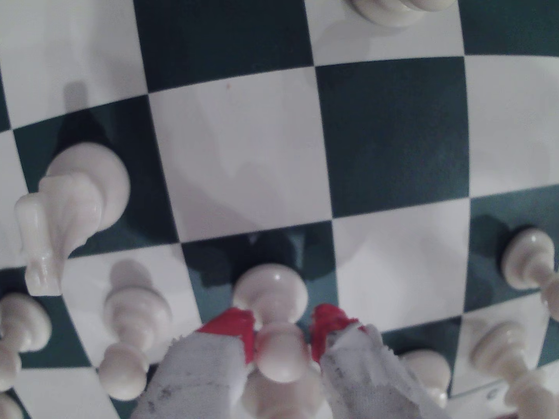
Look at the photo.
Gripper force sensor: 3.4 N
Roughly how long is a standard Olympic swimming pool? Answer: 50 metres
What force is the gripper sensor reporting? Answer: 3.4 N
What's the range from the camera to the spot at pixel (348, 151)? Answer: 11.0 cm
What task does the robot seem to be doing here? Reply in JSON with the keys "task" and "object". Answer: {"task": "gripping or placing a piece on a board", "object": "chess pawn"}
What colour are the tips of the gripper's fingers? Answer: Red
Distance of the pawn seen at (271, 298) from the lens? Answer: 11.2 cm
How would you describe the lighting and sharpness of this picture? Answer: Dim and slightly blurry
